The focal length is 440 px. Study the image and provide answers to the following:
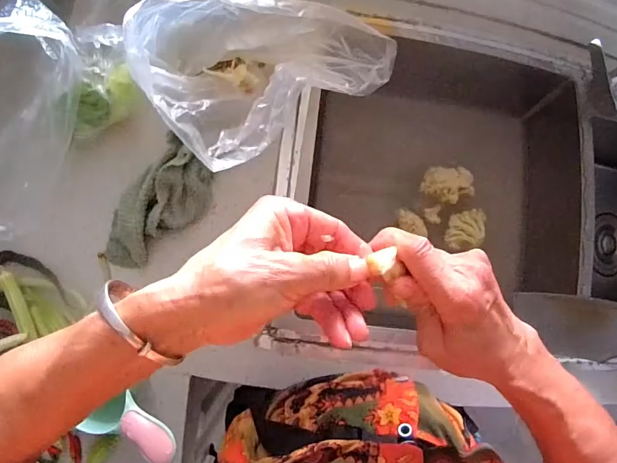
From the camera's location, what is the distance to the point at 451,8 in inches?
20.64

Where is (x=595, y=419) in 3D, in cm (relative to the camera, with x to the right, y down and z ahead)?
(21.9, 14.1, 26.0)

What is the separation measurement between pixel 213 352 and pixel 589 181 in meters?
0.531

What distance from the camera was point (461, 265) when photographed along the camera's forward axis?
0.831 feet

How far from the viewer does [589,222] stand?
1.665 ft

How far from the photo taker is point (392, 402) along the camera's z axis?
389 millimetres

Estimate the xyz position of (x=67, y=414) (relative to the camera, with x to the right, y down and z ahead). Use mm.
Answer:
(-139, 109, 215)

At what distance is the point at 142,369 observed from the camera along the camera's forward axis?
225 mm

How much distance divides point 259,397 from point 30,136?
1.278ft

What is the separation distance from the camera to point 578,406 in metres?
0.262

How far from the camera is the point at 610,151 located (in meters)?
0.678

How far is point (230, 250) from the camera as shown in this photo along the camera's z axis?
0.713 feet

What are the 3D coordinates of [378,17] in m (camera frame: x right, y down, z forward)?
(0.097, -0.282, 0.532)

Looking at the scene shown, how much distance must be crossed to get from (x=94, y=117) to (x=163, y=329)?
1.110 ft

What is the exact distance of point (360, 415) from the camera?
1.237ft
